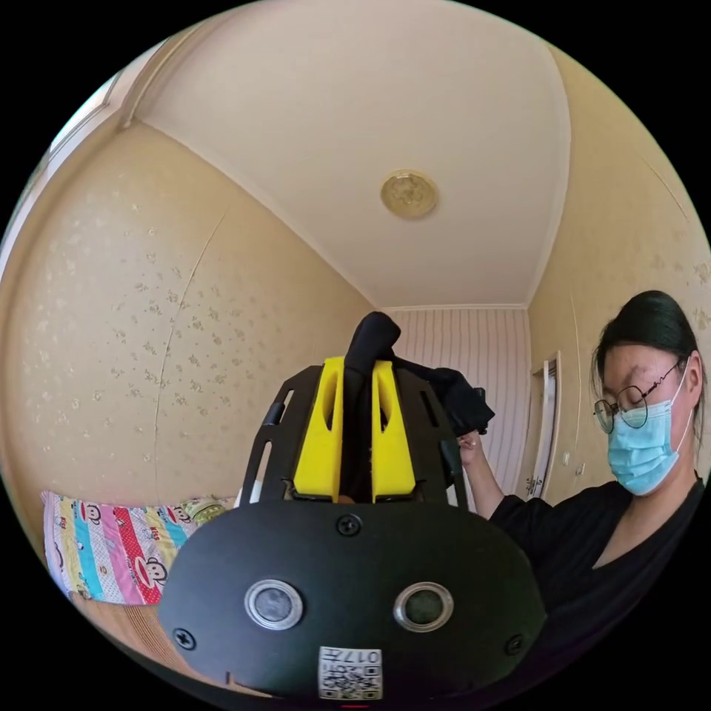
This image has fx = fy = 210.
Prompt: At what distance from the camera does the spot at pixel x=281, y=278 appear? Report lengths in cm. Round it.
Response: ~216 centimetres

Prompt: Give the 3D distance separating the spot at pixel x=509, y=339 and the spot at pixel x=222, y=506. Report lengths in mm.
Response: ~4449 millimetres

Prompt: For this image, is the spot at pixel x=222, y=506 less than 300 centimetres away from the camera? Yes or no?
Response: yes

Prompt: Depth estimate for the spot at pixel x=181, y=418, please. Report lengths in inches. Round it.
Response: ~49 inches

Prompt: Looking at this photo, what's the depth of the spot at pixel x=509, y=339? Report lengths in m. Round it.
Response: ~3.04 metres

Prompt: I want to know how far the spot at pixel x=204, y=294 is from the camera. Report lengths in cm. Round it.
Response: ~143 centimetres

